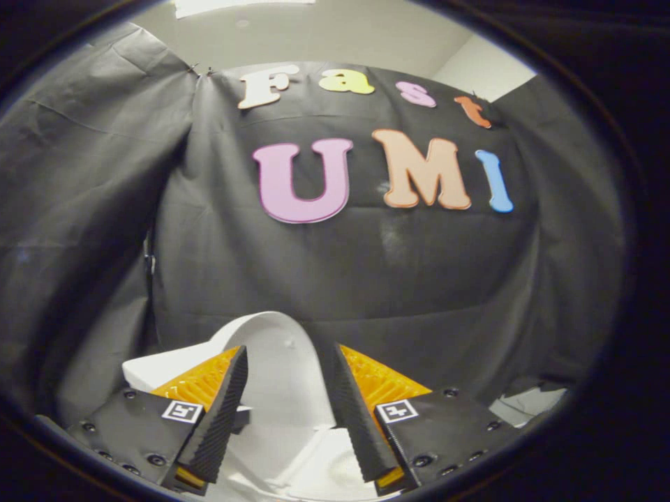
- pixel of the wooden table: not in the image
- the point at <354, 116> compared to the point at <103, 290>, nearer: the point at <103, 290>
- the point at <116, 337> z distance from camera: 32 centimeters
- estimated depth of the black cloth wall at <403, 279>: 64 centimeters
